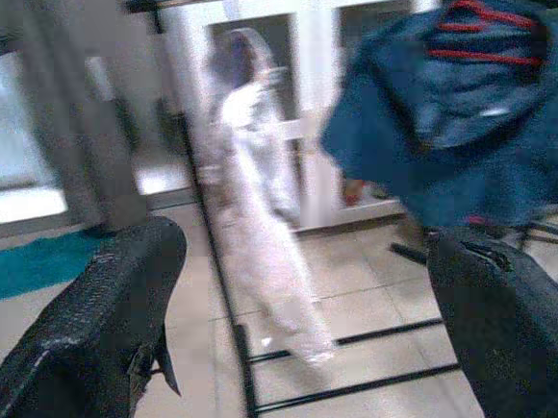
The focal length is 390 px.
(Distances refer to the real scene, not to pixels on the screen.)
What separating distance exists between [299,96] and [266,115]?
61.4cm

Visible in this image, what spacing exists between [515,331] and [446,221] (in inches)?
28.74

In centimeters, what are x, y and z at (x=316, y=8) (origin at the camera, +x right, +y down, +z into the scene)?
(10.0, -54.3, 105.4)

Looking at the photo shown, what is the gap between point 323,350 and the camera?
61.7cm

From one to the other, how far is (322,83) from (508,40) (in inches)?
24.08

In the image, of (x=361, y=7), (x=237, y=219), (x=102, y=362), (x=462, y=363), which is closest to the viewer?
(x=102, y=362)

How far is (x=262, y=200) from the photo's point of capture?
1.809 feet

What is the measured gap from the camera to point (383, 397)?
91.1 centimetres

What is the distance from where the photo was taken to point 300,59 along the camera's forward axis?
1.110m

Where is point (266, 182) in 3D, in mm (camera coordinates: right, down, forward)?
(-19, -43, 635)

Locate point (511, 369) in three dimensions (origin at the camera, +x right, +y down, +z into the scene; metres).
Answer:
(0.040, 0.028, 0.068)

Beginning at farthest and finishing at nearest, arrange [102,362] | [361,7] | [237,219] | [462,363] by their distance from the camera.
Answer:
1. [361,7]
2. [237,219]
3. [462,363]
4. [102,362]

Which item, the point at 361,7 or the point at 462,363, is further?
the point at 361,7

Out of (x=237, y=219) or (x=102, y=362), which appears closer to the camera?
(x=102, y=362)

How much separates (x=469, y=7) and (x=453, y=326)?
2.178 feet

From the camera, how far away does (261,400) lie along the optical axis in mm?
938

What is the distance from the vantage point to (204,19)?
1.017 m

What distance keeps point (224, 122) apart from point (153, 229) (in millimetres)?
428

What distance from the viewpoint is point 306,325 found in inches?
23.23

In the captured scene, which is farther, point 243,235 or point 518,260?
point 243,235

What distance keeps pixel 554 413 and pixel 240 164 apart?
469 millimetres

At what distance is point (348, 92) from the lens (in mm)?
747

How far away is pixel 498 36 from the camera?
59.7 cm
